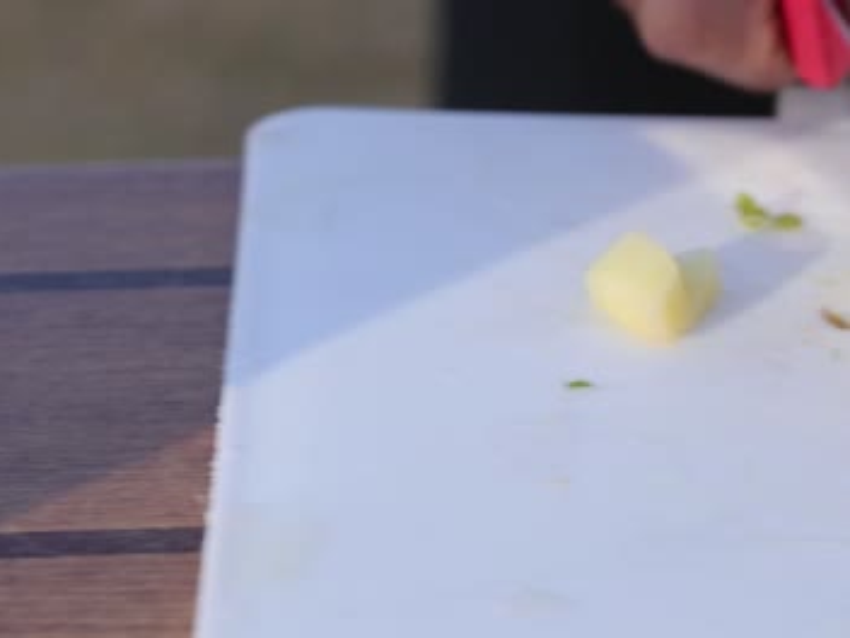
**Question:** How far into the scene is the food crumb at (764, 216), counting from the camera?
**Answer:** 0.767 m.

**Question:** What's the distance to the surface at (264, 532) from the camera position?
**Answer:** 0.646 m.

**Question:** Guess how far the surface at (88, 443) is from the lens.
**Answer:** 0.682 m.

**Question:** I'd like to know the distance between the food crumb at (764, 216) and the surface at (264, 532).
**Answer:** 0.212 m.

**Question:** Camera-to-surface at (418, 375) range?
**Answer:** 0.696 m.

